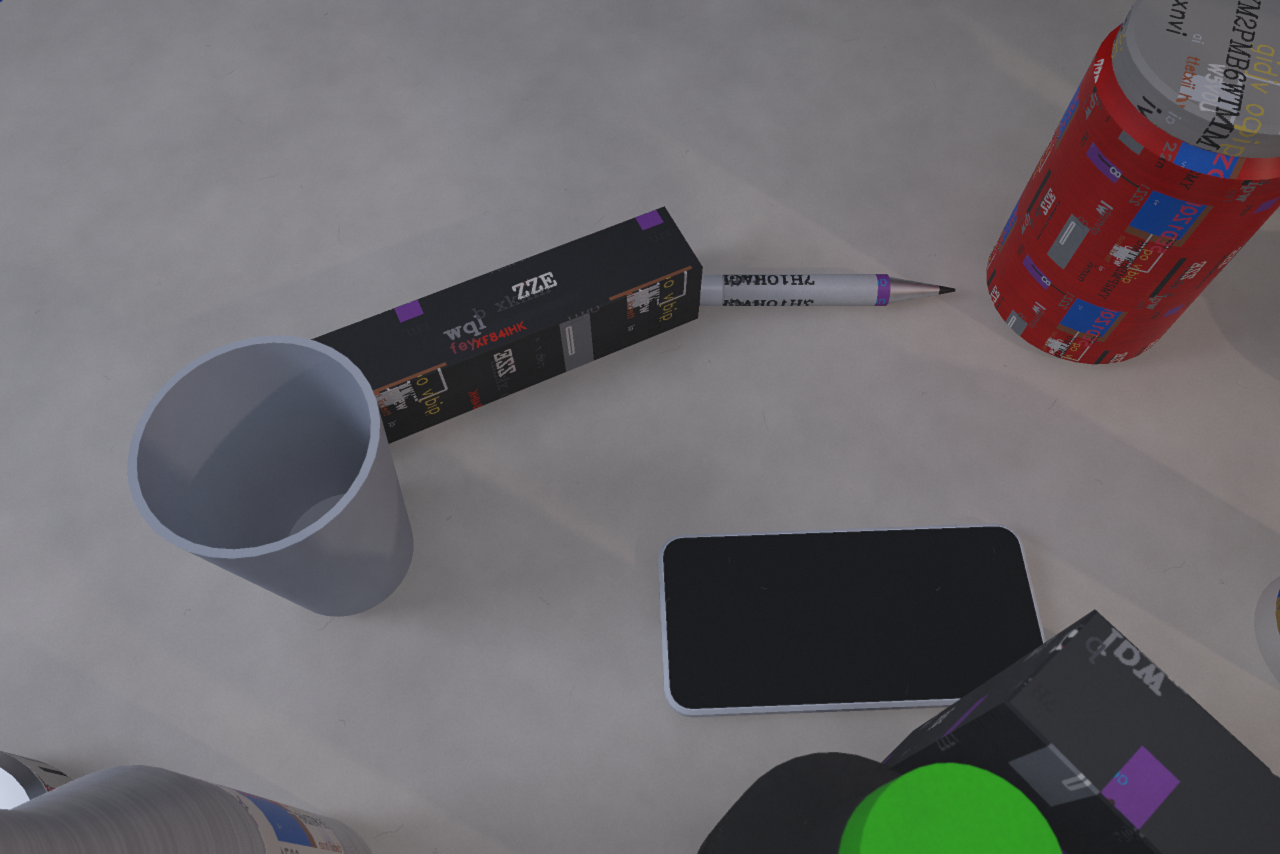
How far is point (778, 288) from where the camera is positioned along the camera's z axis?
44.7 centimetres

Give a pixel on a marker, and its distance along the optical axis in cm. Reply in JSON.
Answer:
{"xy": [811, 290], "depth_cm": 44.7}

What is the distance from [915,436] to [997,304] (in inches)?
3.19

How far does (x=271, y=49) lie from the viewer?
0.54m

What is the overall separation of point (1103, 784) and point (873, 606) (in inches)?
7.11

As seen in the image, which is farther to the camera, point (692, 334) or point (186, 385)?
point (692, 334)

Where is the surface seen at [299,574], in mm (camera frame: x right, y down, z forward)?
(-116, 50, 318)

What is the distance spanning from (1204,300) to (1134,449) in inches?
3.85

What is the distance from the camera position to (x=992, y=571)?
388mm

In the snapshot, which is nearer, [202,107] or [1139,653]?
[1139,653]

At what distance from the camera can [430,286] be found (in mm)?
466

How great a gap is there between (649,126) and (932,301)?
181 millimetres

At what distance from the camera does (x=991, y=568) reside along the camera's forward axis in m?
0.39

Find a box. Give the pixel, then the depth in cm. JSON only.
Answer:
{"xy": [524, 322], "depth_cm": 40.5}

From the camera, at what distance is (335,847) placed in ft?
1.00

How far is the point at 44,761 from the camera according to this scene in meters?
0.36

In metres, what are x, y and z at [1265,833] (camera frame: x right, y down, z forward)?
(0.131, 0.085, 0.197)

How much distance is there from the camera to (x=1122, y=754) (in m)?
0.20

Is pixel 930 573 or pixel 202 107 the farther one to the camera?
pixel 202 107
